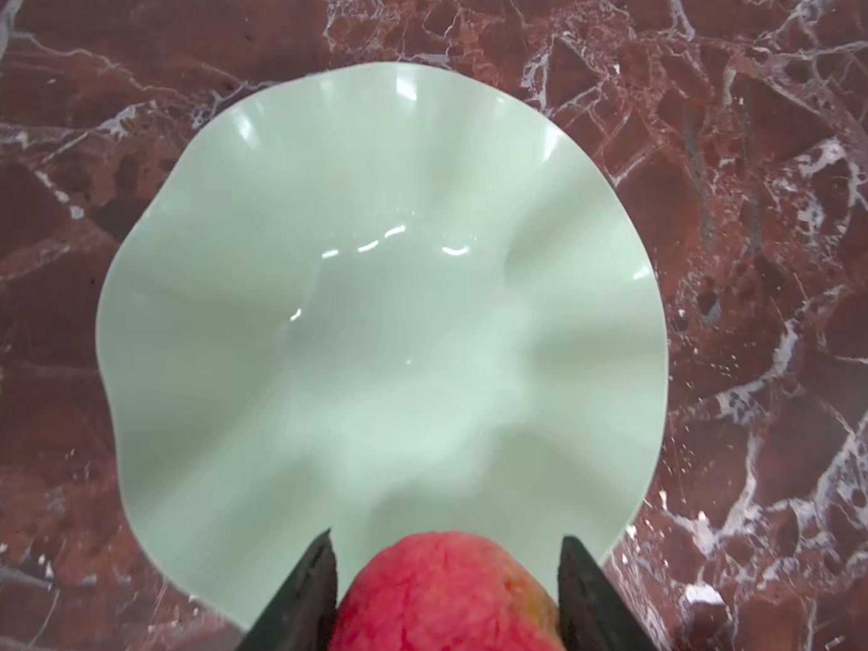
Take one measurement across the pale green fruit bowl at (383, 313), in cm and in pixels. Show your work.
True span ≈ 22.6 cm
Edge pixels: (99, 369), (662, 306)
Span in pixels = sqrt((662 - 99)^2 + (369 - 306)^2) = 567 px
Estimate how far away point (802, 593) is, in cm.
27.0
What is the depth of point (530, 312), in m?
0.23
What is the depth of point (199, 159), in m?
0.16
